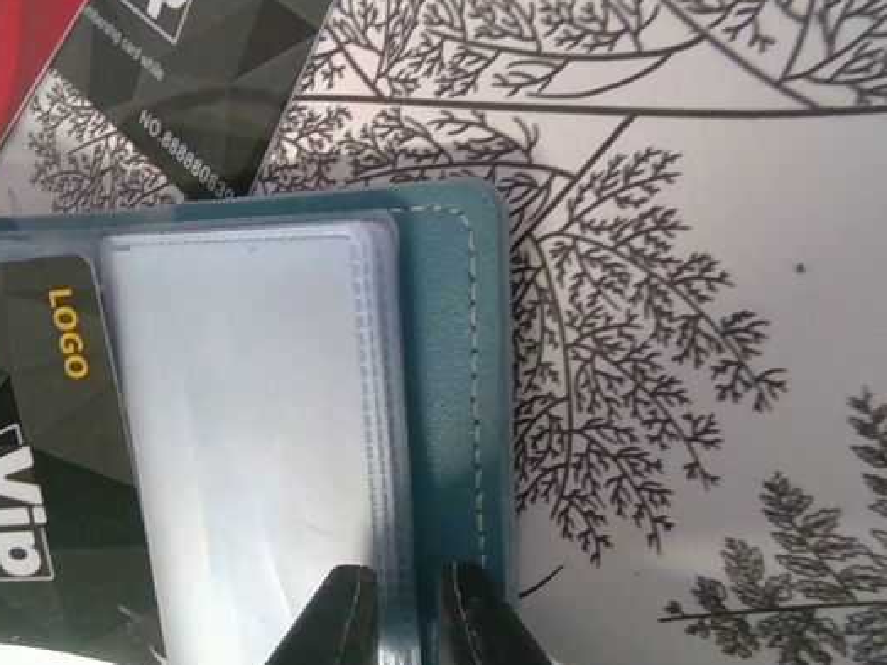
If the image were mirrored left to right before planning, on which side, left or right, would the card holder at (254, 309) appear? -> Right
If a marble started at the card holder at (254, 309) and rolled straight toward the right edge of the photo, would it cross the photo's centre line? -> Yes
